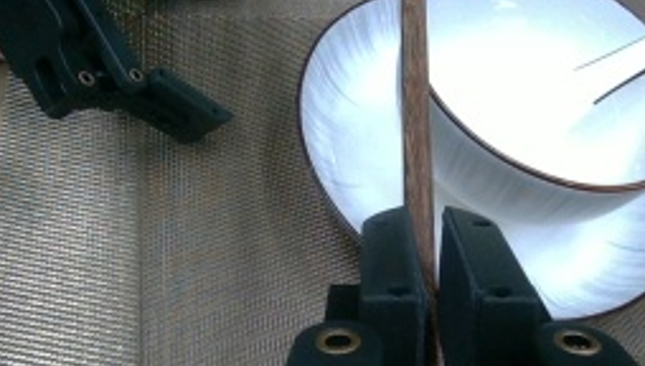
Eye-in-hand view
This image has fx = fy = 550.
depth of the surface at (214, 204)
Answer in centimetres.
Roughly 23.6 cm from the viewpoint.
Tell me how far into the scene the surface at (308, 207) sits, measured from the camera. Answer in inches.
9.5 in, roughly.
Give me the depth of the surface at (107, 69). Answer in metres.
Somewhere near 0.204 m.
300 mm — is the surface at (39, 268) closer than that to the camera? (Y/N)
Y
